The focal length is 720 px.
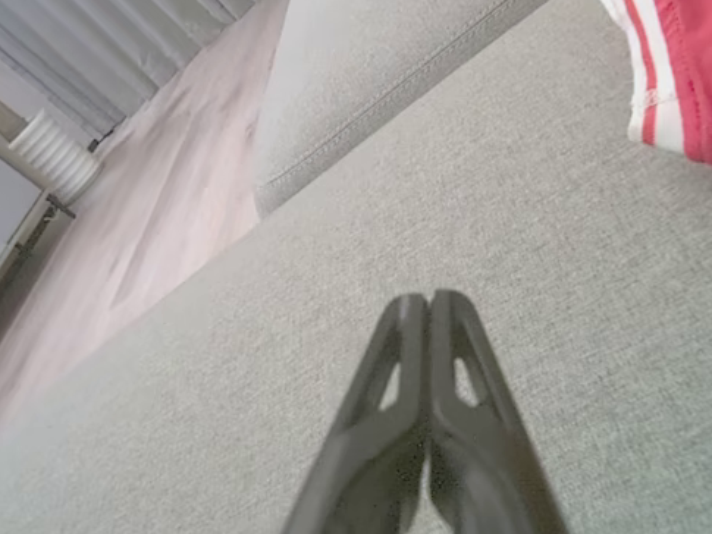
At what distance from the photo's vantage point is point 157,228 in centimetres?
215.2

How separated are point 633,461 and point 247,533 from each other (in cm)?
14.2

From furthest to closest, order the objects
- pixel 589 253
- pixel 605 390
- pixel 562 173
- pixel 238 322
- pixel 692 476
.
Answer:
pixel 238 322
pixel 562 173
pixel 589 253
pixel 605 390
pixel 692 476

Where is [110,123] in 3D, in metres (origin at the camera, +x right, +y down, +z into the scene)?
(-1.358, -0.800, 4.150)

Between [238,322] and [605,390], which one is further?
[238,322]

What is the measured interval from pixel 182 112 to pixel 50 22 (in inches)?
50.23

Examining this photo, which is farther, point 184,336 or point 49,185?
point 49,185

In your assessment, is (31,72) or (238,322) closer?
(238,322)

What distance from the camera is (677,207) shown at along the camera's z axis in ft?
0.691

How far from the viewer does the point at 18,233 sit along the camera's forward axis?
9.519 feet

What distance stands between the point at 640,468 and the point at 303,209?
289 mm

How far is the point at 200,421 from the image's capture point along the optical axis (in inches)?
12.90

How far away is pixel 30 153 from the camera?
330.1 cm

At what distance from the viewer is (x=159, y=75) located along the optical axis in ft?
13.042

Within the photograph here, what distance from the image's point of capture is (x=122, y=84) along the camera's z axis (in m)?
4.013

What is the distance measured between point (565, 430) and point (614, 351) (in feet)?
0.085

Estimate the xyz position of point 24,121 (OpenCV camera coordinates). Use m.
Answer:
(-1.522, -0.676, 3.458)

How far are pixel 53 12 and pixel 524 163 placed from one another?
13.321ft

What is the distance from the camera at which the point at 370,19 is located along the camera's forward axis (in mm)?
661

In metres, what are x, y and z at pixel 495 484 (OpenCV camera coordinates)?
(0.013, 0.021, 0.069)

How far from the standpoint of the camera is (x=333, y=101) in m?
0.636

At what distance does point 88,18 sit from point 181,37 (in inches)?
18.27

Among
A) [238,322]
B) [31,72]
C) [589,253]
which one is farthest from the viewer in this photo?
[31,72]
